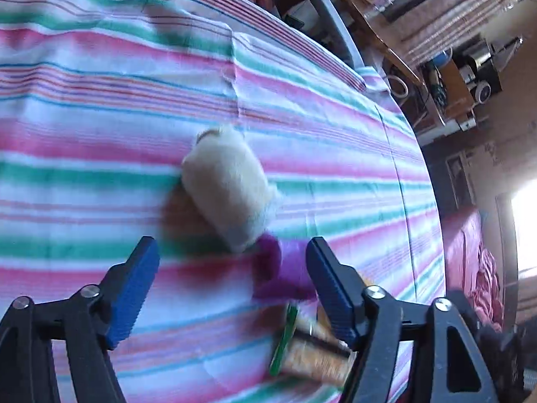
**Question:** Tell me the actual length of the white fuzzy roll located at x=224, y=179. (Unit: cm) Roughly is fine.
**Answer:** 7 centimeters.

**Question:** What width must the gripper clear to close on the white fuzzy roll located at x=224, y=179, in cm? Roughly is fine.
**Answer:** 5 centimeters.

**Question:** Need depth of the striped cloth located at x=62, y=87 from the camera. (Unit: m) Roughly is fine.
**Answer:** 0.15 meters.

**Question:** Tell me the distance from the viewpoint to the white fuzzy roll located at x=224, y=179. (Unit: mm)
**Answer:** 153 millimeters.

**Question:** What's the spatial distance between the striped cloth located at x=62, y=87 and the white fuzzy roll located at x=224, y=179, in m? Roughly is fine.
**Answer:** 0.13 meters.

